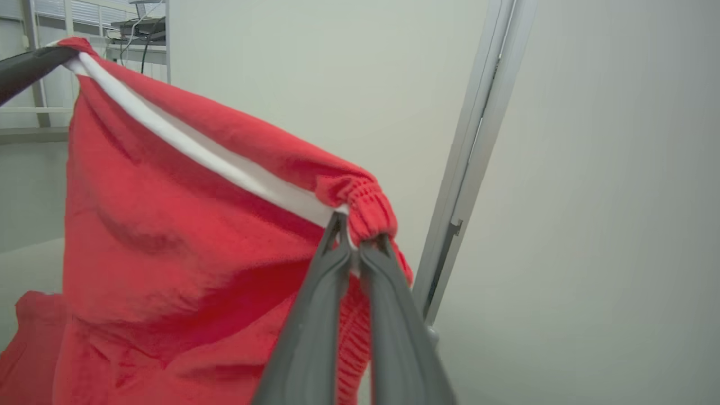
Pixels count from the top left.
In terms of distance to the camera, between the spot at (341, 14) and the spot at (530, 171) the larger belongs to the spot at (341, 14).
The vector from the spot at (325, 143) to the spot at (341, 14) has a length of 273 millimetres.
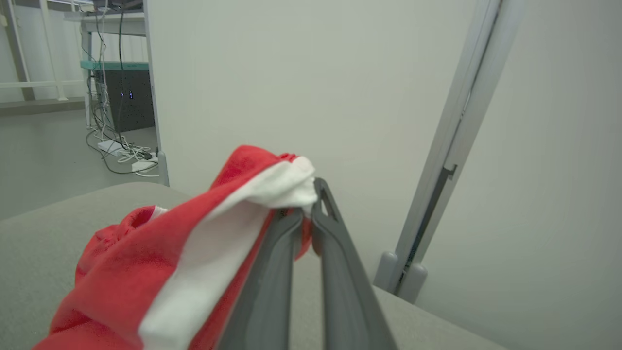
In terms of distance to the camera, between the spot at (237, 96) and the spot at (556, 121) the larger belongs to the spot at (237, 96).
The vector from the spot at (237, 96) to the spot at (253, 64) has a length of 108 millimetres.
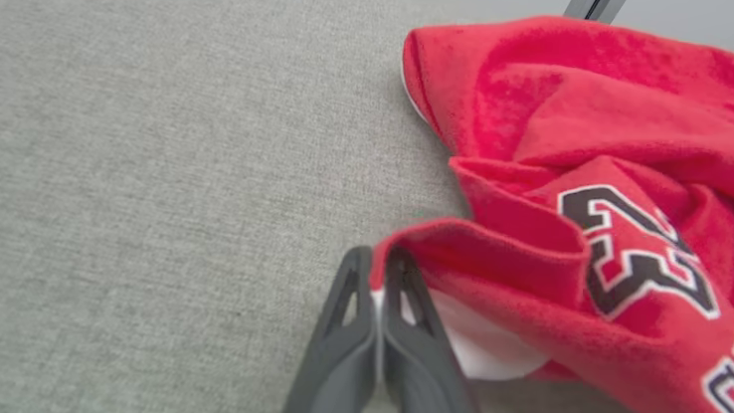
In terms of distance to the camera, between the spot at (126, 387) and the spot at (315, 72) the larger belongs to the spot at (315, 72).
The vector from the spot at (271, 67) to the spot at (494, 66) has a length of 92 millimetres.
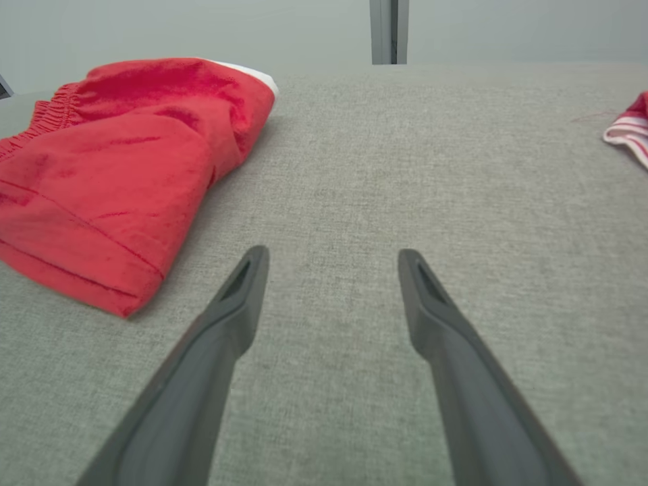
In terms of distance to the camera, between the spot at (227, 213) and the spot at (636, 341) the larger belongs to the spot at (227, 213).
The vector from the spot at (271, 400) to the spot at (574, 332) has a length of 110 millimetres.
